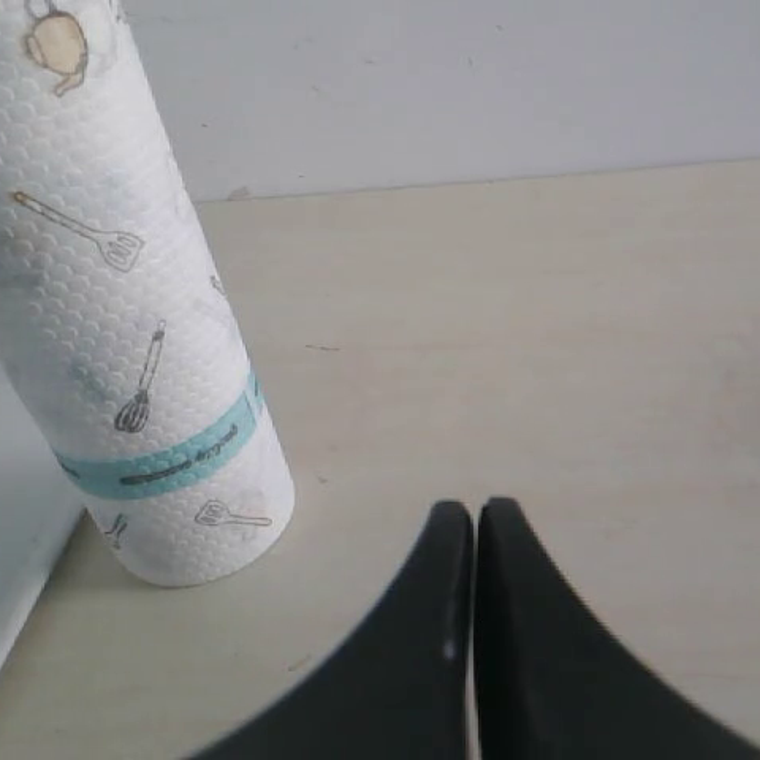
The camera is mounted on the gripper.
Prompt: Looking at the image, how far left or right of the fingertips is the roll?
[A] right 0.121m
[B] left 0.121m
Response: [B] left 0.121m

Prompt: Along the gripper's pointing direction, would the roll lie beyond a 0.08m advance?
[A] No
[B] Yes
Response: [B] Yes

